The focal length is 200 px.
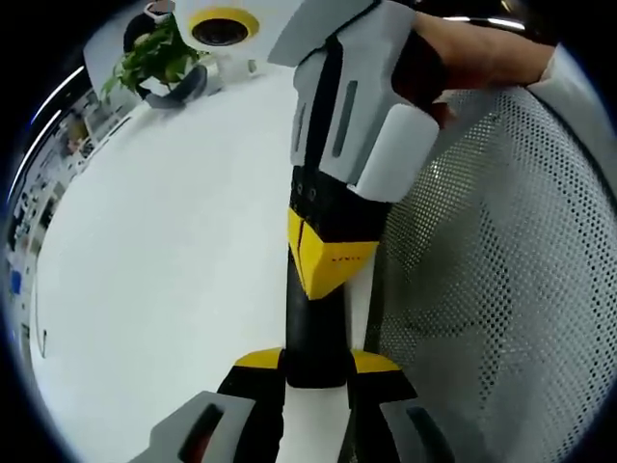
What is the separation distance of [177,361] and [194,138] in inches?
12.04

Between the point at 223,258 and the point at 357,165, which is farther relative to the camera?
the point at 223,258

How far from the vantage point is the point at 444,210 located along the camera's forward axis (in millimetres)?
126

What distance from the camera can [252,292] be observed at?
14.3 cm

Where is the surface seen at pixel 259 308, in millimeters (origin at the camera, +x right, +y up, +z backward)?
(-42, -44, -138)

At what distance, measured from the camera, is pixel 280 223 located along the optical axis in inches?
6.68

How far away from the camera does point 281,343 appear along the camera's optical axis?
0.13 meters

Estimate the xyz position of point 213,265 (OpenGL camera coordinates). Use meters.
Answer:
(-0.087, -0.016, -0.153)

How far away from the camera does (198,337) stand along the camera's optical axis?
4.99 inches

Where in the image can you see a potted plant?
(154, 60)

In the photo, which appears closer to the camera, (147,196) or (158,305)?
(158,305)

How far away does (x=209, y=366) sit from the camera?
11.7cm

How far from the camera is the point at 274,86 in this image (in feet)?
1.08

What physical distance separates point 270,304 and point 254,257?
1.58 inches

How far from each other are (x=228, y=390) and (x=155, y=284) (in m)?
0.14

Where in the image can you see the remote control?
[314, 323]

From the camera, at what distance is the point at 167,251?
0.16m

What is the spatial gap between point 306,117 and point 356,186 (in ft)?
0.16

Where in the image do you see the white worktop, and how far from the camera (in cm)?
(164, 260), 15.5 cm

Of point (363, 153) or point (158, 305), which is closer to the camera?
point (363, 153)
